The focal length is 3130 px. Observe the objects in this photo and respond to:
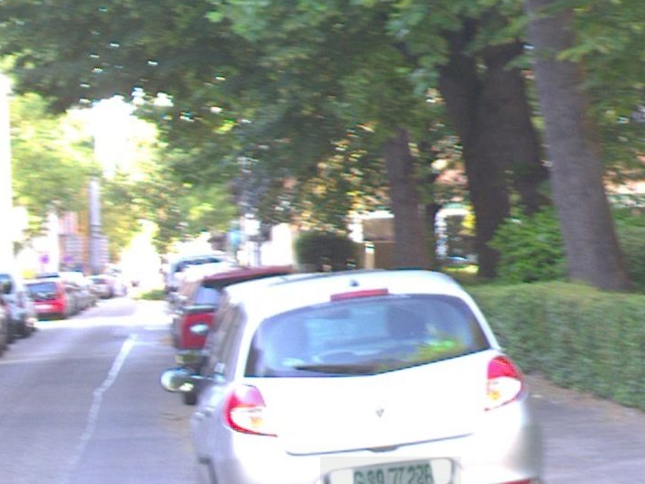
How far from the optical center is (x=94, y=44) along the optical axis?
179 ft

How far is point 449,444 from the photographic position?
1566 cm

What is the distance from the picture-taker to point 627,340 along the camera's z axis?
2925cm

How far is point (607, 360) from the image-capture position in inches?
1201

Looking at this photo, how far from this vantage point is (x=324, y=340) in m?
16.0

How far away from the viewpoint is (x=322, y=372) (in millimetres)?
15866
